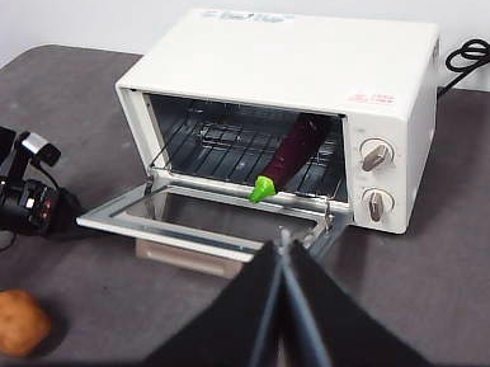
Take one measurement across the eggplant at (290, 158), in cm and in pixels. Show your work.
Real size ≈ 3.7 cm
Edge pixels: (276, 149), (302, 167)
Apparent size = sqrt((302 - 276)^2 + (167 - 149)^2) = 32 px
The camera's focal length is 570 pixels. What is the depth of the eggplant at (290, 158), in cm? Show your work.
Distance from the camera = focal length * real size / apparent size = 570 * 3.7 / 32 = 65.9 cm
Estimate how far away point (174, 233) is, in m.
0.680
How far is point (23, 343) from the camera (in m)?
0.611
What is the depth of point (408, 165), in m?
0.633
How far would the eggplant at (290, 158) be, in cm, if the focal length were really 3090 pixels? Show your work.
Distance from the camera = focal length * real size / apparent size = 3090 * 3.7 / 32 = 357.3 cm
